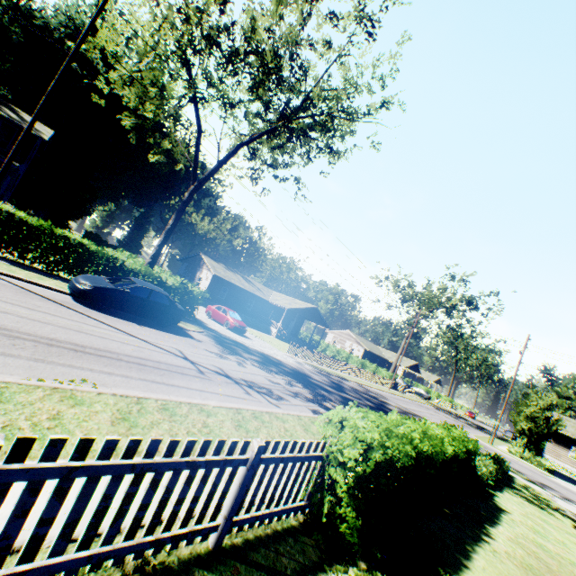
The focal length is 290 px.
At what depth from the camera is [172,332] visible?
14.1 m

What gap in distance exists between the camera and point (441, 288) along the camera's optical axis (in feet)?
144

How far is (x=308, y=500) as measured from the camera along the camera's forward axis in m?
4.69

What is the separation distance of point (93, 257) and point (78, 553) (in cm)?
1714

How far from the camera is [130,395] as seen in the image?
5.88m

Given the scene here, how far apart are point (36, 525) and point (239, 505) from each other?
2173 millimetres

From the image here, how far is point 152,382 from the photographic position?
7316 mm

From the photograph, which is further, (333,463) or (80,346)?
(80,346)

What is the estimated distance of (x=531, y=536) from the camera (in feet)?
28.1

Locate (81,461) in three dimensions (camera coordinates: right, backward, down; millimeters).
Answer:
(-1650, -2301, 1384)

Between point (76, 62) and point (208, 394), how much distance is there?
54.9 m

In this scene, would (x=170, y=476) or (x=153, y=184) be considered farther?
(x=153, y=184)

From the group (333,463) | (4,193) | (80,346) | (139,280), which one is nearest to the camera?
(333,463)

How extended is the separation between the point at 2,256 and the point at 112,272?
4.47 m

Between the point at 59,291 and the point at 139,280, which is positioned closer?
the point at 59,291

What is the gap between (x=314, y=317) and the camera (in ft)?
148

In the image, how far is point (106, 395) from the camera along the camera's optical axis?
5477mm

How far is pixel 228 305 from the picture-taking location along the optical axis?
40.2 meters

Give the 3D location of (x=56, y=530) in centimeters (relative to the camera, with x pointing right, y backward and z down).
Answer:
(-220, -273, 230)

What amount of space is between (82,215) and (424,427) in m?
57.2

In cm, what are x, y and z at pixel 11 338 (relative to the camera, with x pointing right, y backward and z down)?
(-597, -621, 110)

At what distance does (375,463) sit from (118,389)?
17.4ft

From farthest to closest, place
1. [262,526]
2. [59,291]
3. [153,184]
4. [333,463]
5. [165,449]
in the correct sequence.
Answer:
[153,184]
[59,291]
[333,463]
[262,526]
[165,449]
